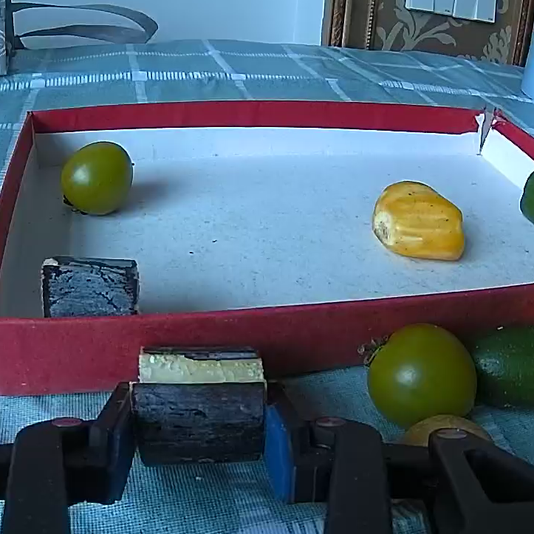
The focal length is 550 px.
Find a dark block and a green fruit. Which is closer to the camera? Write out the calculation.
Dark block: pixel (74, 287), depth ~ 16.5 cm
Green fruit: pixel (99, 173), depth ~ 25.2 cm
Depths: 16.5 < 25.2
Answer: dark block
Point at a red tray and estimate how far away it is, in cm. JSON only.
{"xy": [247, 217], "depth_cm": 27.2}
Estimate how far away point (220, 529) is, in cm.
13.6
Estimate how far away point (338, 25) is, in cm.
71.2
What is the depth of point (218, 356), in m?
0.144
